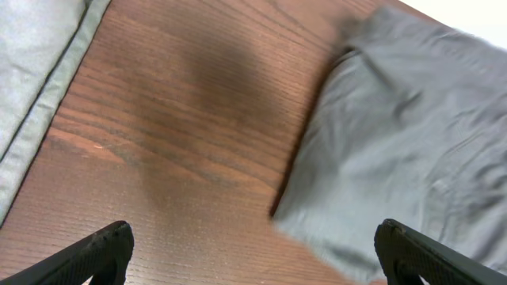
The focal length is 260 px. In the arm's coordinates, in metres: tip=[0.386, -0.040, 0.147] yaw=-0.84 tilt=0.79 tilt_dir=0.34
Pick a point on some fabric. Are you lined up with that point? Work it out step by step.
Fabric: at (48, 27)
Spot straight below the gripper: (193, 219)
Error right in the image ≈ -0.134 m
Error up in the image ≈ 0.158 m
Image right, in the arm's axes = (cos(yaw), sin(yaw)) = (cos(-0.84), sin(-0.84)) = (0.667, -0.745)
Image up, in the arm's axes = (-sin(yaw), cos(yaw)) = (0.745, 0.667)
Move = error right × image right + error up × image up = -0.134 × (0.667, -0.745) + 0.158 × (0.745, 0.667) = (0.028, 0.205) m
New position = tip + move = (0.386, -0.040) + (0.028, 0.205) = (0.414, 0.165) m
Distance to move = √(0.028² + 0.205²) = 0.207 m
Lined up (within 0.02 m)? 0.207 ≥ 0.02, so no
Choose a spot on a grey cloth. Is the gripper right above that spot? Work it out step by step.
Grey cloth: at (402, 157)
Spot straight below the gripper: (193, 219)
Error right in the image ≈ 0.250 m
Error up in the image ≈ 0.074 m
Image right, in the arm's axes = (cos(yaw), sin(yaw)) = (cos(-0.84), sin(-0.84)) = (0.667, -0.745)
Image up, in the arm's axes = (-sin(yaw), cos(yaw)) = (0.745, 0.667)
Move = error right × image right + error up × image up = 0.250 × (0.667, -0.745) + 0.074 × (0.745, 0.667) = (0.222, -0.137) m
New position = tip + move = (0.386, -0.040) + (0.222, -0.137) = (0.608, -0.177) m
Distance to move = √(0.222² + (-0.137)²) = 0.261 m
Lined up (within 0.02 m)? 0.261 ≥ 0.02, so no
